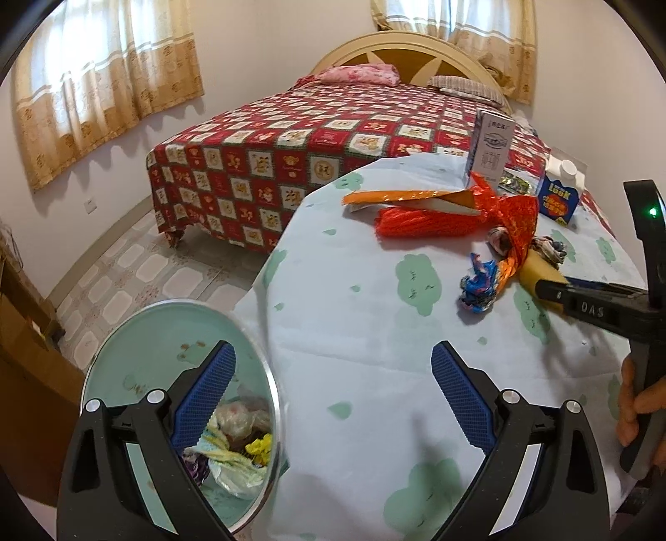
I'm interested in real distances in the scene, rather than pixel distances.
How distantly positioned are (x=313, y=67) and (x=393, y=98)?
154.7cm

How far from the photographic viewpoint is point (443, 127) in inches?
22.32

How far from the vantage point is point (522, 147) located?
1.769 ft

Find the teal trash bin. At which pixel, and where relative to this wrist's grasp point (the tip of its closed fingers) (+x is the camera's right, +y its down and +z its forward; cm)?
(167, 333), offset (-18.3, 3.1, 10.4)

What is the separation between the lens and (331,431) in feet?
0.42

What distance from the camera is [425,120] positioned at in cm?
62.4

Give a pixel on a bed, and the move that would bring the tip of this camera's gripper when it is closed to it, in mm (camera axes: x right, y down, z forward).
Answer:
[312,137], offset (-49, -357, 419)

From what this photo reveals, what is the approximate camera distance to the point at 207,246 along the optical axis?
1202mm

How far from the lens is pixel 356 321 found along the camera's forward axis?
19.0cm

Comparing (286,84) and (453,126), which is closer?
(453,126)

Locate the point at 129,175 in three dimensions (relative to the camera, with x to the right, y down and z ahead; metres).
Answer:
(-1.463, -0.705, 1.306)

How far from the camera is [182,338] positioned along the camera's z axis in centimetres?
24.9

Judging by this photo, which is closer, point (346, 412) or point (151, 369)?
point (346, 412)

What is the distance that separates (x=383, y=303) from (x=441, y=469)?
133 millimetres

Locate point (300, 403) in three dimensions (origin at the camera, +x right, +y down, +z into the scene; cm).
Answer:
(-2.0, 7.9, 14.2)

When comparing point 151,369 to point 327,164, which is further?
point 327,164

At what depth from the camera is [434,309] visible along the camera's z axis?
0.20 meters

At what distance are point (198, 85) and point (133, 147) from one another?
73.4 cm

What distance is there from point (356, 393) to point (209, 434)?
22.8cm
